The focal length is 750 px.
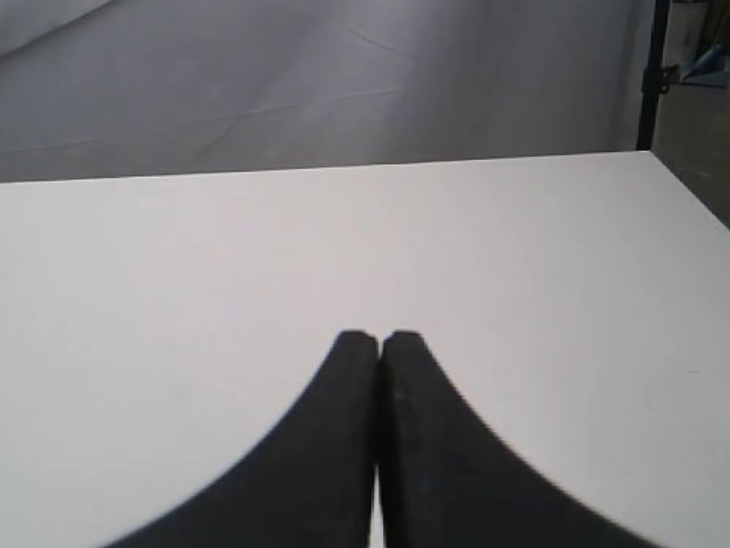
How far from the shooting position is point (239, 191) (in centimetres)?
65.8

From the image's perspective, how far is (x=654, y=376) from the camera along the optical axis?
0.44 metres

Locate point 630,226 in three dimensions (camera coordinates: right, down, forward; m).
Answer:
(0.209, -0.038, 0.589)

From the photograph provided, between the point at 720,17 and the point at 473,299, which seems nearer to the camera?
the point at 473,299

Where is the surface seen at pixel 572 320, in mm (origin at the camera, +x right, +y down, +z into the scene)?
(134, 30, 487)

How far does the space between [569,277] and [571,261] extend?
24 mm

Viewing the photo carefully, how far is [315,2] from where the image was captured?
3.439ft

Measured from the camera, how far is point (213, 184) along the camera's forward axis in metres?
0.67

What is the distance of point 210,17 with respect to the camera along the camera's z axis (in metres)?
1.04

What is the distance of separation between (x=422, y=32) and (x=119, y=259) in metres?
0.69

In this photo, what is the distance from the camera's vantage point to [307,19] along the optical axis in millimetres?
1059

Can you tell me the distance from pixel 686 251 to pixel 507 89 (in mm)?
665

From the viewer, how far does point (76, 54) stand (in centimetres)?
103.7

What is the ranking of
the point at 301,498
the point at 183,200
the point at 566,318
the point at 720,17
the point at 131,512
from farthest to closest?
the point at 720,17, the point at 183,200, the point at 566,318, the point at 131,512, the point at 301,498

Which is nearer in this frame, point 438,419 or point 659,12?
point 438,419

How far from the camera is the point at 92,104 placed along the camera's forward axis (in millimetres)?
1076

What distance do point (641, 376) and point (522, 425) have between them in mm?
84

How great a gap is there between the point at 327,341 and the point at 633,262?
0.23 m

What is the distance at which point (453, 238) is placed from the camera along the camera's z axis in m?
0.58

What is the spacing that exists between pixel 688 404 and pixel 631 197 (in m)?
0.26

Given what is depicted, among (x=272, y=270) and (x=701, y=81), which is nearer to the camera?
(x=272, y=270)

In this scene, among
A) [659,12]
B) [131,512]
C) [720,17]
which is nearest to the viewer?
[131,512]

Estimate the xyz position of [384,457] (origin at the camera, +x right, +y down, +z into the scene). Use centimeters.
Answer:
(0.3, 2.5, 10.4)
